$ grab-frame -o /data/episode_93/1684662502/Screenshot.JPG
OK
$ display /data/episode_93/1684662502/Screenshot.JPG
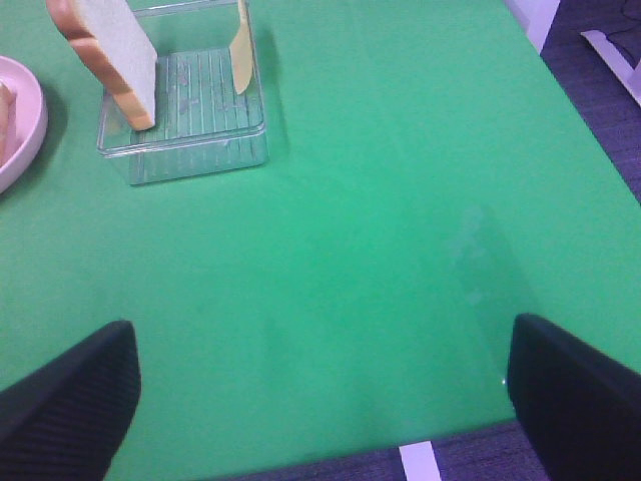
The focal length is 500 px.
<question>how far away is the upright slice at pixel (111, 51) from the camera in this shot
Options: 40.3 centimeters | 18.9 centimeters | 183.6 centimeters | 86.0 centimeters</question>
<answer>40.3 centimeters</answer>
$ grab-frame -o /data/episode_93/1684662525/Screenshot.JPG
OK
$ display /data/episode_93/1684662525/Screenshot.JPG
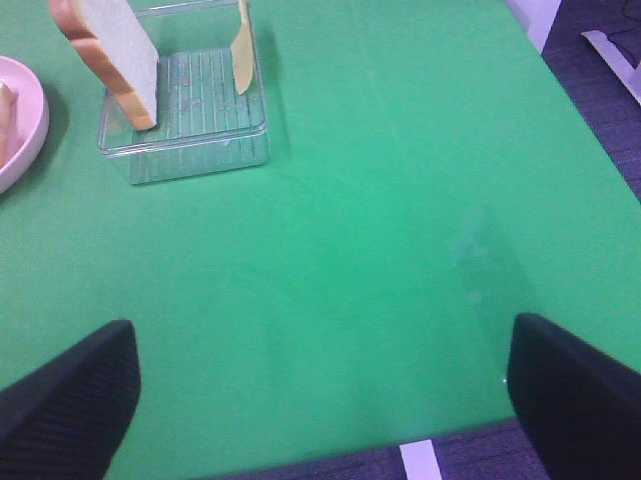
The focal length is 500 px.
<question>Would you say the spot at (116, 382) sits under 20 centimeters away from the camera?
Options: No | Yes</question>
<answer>Yes</answer>
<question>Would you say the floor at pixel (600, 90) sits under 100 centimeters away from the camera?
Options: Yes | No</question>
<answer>No</answer>
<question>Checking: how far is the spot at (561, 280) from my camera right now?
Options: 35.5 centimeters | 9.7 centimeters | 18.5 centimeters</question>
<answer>35.5 centimeters</answer>
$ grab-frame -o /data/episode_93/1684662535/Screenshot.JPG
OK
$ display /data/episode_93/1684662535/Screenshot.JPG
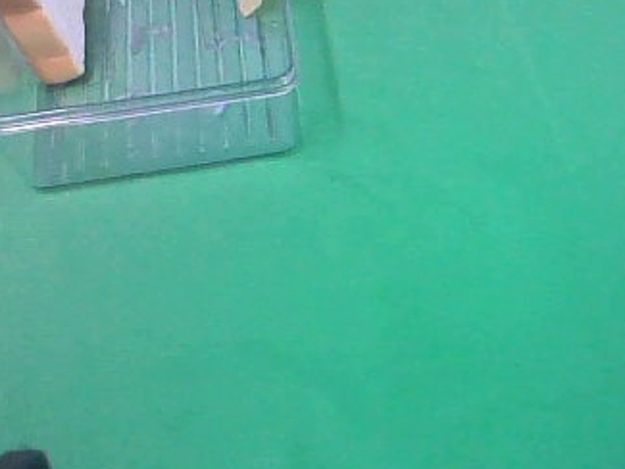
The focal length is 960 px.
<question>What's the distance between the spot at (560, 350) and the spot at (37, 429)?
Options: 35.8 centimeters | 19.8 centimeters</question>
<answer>19.8 centimeters</answer>
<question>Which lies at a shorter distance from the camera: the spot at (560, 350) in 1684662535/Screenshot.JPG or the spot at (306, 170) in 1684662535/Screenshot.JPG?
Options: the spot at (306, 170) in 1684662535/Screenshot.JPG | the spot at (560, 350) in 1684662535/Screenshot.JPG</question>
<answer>the spot at (560, 350) in 1684662535/Screenshot.JPG</answer>
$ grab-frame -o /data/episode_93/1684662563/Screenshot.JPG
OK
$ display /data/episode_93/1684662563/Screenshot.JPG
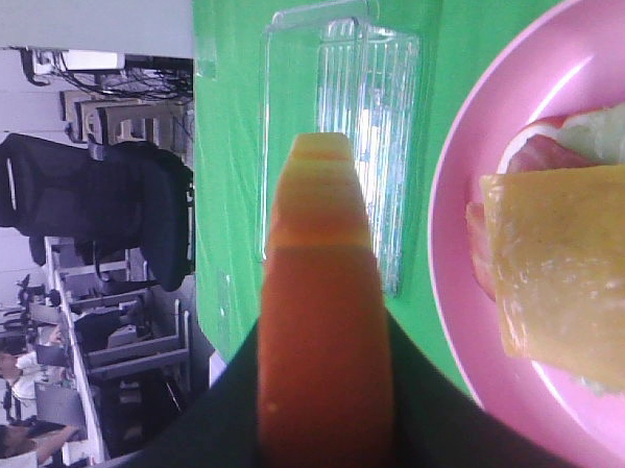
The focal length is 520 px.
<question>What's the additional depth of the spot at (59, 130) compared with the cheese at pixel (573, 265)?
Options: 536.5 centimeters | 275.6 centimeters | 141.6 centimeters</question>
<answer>275.6 centimeters</answer>
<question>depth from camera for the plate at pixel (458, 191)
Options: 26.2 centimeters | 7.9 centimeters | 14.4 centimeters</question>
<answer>26.2 centimeters</answer>
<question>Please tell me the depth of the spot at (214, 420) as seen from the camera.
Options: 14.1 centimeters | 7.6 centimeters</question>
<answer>7.6 centimeters</answer>
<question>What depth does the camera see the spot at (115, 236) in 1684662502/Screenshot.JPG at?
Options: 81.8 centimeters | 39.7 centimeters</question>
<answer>39.7 centimeters</answer>
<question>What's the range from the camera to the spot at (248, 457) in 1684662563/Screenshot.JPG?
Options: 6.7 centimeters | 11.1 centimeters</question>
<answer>6.7 centimeters</answer>
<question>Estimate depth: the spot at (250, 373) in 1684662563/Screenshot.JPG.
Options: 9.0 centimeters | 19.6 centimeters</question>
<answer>9.0 centimeters</answer>
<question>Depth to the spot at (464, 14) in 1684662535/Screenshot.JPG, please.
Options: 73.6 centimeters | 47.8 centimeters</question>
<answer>47.8 centimeters</answer>
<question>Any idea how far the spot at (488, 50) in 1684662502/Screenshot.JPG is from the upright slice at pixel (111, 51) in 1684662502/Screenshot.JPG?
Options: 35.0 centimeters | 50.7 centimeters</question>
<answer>35.0 centimeters</answer>
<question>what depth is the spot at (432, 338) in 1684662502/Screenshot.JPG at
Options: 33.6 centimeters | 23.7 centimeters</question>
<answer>33.6 centimeters</answer>
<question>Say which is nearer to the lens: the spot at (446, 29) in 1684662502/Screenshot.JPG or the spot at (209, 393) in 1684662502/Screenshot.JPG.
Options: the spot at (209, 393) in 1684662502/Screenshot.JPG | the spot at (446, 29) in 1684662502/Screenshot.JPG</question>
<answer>the spot at (209, 393) in 1684662502/Screenshot.JPG</answer>
